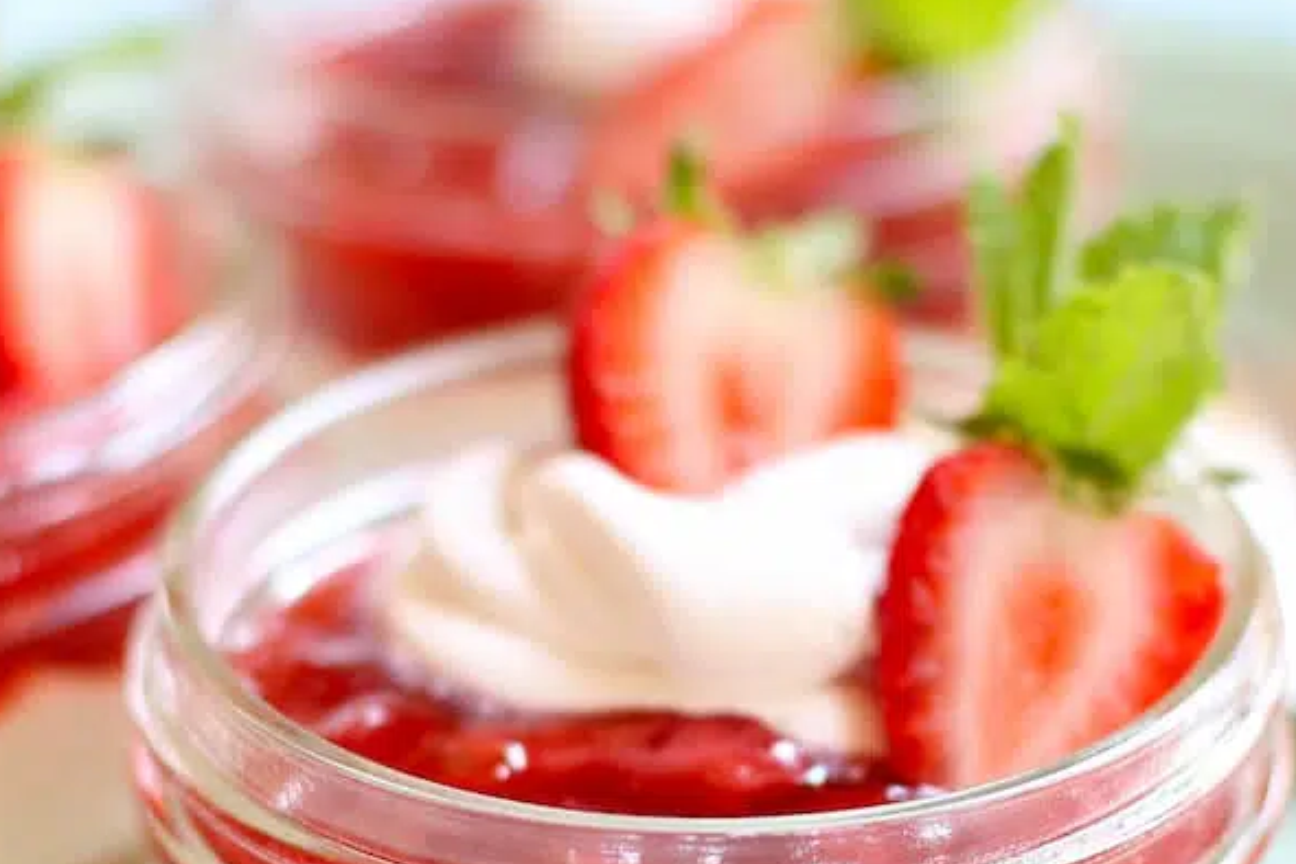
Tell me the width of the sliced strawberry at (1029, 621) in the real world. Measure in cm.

~2.4 centimetres

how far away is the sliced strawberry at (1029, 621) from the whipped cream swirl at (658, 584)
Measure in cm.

~2.5 centimetres

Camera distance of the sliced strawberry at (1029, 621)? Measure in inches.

~12.3 inches

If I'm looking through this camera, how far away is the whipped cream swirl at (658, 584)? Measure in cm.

~31.3 centimetres

